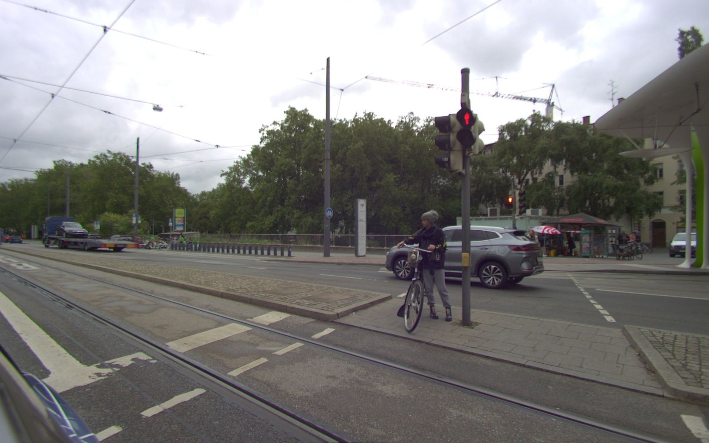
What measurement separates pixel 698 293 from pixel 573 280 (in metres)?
2.90

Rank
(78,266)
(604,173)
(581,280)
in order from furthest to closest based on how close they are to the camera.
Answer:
(604,173), (78,266), (581,280)

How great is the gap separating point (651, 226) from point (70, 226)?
224 feet

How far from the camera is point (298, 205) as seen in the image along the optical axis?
5976 centimetres

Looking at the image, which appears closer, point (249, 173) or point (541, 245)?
point (541, 245)

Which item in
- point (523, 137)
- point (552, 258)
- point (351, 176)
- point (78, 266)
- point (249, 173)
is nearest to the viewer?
point (552, 258)

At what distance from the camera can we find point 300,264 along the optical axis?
57.2ft

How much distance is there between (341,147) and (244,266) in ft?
146

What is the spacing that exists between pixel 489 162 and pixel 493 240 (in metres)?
45.2

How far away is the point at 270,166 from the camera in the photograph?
6965cm

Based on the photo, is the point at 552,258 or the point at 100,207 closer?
the point at 552,258

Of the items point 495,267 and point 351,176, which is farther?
point 351,176

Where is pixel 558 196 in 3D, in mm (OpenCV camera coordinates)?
(25539, -2842, 44870)

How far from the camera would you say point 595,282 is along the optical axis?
10977mm

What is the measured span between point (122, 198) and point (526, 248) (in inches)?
3262

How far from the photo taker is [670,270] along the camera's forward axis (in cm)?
1437

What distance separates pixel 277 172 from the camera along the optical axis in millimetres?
62052

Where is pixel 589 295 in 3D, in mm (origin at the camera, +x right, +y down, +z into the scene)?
(5478, 1660, 8378)

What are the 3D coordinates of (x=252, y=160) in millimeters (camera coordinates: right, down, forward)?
(-19965, -12039, 76226)

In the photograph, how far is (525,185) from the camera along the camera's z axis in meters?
52.0

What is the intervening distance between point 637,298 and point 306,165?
193ft

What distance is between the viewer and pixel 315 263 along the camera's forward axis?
17392mm

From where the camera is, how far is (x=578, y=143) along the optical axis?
137ft
